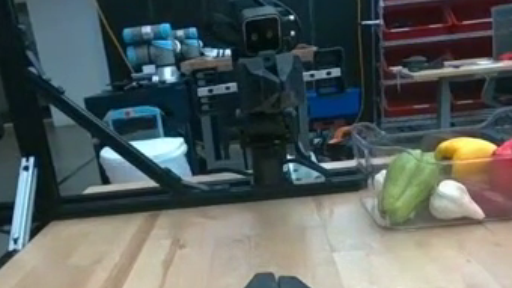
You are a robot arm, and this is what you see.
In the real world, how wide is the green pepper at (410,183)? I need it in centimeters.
5.5 centimeters

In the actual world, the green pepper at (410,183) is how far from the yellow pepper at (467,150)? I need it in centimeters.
11.5 centimeters

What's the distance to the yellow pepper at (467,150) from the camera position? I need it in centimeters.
64.2 centimeters

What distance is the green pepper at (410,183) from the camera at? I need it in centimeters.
59.3 centimeters

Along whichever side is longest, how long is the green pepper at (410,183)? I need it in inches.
3.6 inches

